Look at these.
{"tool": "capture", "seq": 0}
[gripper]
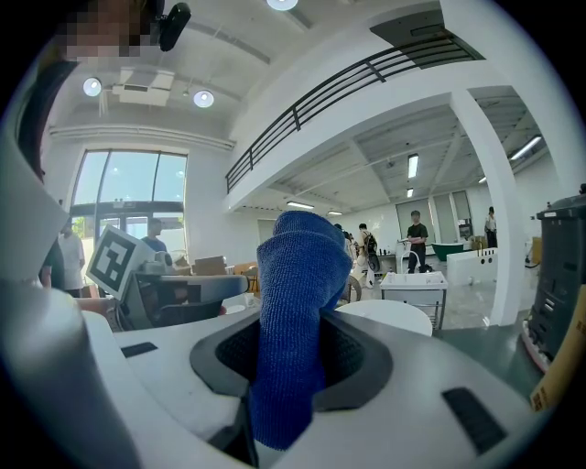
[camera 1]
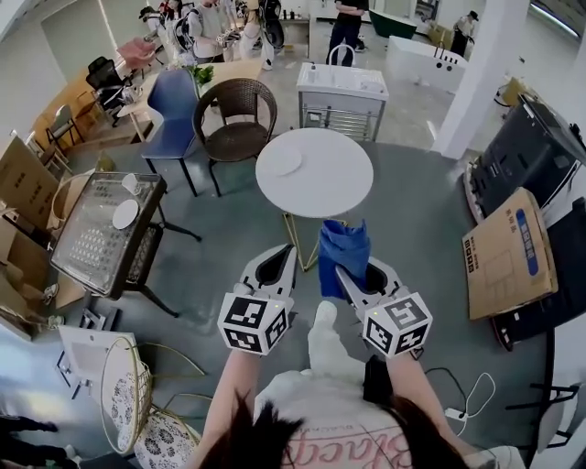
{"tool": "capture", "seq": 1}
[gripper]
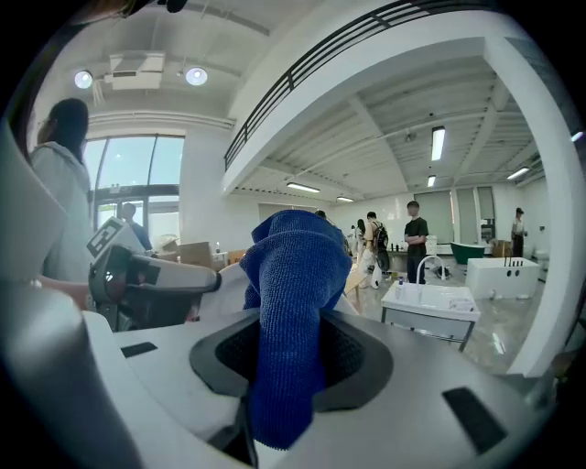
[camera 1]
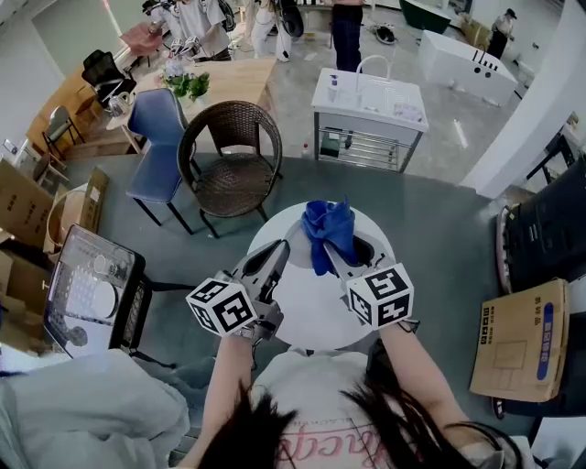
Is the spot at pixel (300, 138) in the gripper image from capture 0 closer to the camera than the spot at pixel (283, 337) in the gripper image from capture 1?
Nope
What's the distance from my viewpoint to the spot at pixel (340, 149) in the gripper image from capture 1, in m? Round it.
2.3 m
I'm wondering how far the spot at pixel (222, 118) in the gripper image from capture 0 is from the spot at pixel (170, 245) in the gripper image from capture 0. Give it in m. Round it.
4.4 m
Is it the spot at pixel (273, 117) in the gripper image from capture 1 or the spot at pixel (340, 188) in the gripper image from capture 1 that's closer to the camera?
The spot at pixel (273, 117) in the gripper image from capture 1
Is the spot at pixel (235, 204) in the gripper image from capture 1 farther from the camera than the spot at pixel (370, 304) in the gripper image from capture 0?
Yep
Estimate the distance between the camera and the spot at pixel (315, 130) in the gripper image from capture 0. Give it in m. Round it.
1.6 m
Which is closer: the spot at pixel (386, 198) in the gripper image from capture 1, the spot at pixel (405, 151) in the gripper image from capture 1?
The spot at pixel (405, 151) in the gripper image from capture 1
